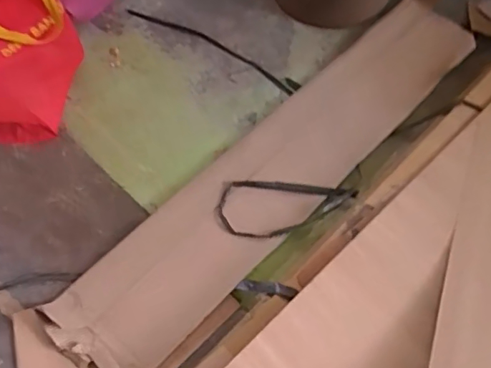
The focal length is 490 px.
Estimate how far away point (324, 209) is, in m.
1.064
